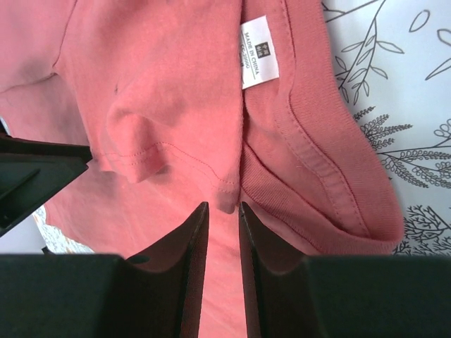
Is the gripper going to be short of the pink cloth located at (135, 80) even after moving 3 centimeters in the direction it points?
yes
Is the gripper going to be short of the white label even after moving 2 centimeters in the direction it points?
yes
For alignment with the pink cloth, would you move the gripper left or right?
It's left for the pink cloth.
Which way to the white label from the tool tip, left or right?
It's right for the white label.
